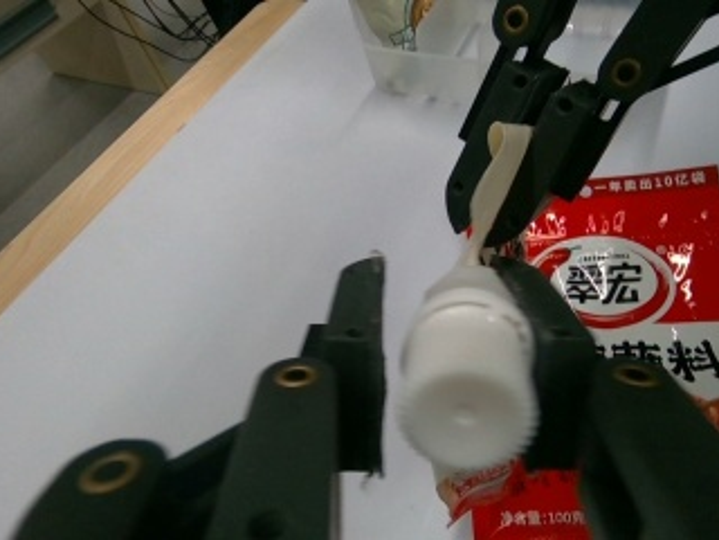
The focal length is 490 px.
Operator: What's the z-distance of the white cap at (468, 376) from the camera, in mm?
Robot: 67 millimeters
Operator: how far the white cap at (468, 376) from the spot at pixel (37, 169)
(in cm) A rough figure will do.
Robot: 179 centimeters
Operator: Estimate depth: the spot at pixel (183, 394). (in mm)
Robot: 308 millimeters
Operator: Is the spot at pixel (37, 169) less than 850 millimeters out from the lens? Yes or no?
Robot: No
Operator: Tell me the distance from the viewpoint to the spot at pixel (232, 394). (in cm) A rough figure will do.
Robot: 30 centimeters
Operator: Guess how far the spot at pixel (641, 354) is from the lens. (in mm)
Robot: 257 millimeters
